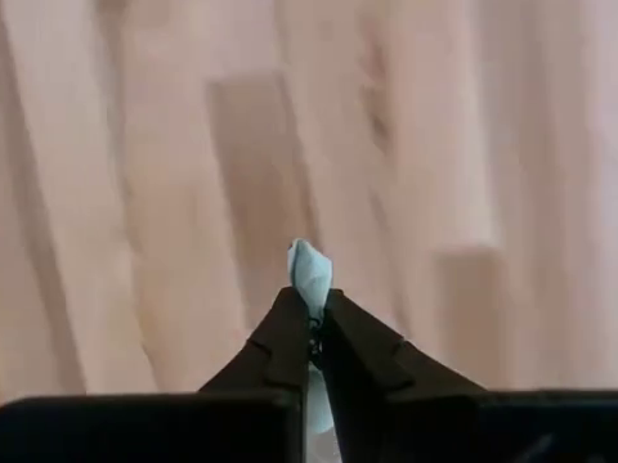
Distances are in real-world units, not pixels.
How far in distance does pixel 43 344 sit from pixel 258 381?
0.634 feet

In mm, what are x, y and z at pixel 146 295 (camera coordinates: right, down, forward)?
(-82, 32, 203)

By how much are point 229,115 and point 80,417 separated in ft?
0.590

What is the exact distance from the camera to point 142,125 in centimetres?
19.5

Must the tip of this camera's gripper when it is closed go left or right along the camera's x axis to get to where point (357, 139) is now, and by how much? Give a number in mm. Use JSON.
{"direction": "right", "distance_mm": 20}

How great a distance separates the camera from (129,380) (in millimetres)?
207

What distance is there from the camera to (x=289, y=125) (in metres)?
0.200

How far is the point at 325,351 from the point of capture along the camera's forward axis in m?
0.091

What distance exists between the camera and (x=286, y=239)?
0.206 m

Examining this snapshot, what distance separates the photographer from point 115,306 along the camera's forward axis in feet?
0.664

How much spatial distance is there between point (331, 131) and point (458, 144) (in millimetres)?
62

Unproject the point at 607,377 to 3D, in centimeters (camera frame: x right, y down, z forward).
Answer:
(15.4, 7.6, 22.6)

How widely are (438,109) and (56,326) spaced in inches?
8.55

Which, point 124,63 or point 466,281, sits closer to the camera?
point 124,63

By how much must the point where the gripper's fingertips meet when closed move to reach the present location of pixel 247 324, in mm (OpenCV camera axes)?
(-34, 28, 99)

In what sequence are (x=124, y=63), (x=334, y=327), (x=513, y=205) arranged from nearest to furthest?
(x=334, y=327) < (x=124, y=63) < (x=513, y=205)

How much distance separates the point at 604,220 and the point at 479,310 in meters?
0.076

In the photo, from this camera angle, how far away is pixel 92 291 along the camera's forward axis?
0.201 meters

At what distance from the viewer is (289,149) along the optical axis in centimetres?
20.2

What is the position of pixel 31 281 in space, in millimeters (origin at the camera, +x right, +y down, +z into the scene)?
(-139, 25, 198)

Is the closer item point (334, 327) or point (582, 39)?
point (334, 327)

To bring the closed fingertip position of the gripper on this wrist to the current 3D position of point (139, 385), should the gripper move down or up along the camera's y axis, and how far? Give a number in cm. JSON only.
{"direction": "down", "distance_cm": 6.0}

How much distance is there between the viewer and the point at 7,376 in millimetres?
201

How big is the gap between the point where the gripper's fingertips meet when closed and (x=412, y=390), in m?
0.052

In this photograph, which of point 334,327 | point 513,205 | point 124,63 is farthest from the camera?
point 513,205

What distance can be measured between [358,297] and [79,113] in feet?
0.534
